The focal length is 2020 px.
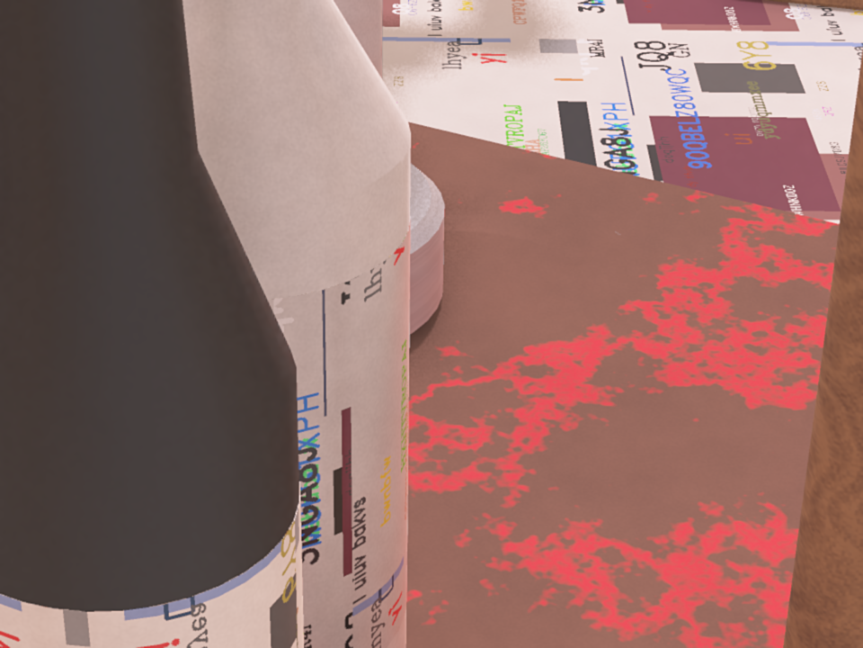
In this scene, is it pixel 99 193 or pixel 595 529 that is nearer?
pixel 99 193

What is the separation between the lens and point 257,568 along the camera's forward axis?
32.0 cm

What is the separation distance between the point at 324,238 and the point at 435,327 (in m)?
0.219

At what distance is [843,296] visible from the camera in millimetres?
349

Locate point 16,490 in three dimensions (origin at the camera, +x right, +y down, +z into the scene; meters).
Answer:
(-0.062, 0.025, 0.300)

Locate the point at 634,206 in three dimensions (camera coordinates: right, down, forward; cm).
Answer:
(6.8, -3.9, 67.4)

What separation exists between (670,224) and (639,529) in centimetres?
16.8

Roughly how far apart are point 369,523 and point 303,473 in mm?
25

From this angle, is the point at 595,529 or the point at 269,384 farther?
the point at 595,529

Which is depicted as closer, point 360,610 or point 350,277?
point 350,277

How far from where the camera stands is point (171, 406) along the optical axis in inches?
11.74

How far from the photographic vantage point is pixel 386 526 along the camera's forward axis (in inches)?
17.26

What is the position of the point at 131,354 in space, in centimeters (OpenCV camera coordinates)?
(-4.4, 0.4, 29.5)

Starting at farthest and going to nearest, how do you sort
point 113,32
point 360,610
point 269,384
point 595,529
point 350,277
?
point 595,529
point 360,610
point 350,277
point 269,384
point 113,32

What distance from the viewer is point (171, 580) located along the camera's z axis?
309 millimetres

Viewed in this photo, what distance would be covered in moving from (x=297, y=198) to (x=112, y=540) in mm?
99

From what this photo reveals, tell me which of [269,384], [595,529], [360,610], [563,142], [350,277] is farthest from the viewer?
[563,142]

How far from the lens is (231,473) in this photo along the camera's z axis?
307 mm

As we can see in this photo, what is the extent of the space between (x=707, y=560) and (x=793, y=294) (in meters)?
0.141

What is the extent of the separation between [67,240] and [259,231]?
0.309ft

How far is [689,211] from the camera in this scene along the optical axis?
67.2cm

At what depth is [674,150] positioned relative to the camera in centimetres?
71.2

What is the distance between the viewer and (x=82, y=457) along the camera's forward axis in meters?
0.296
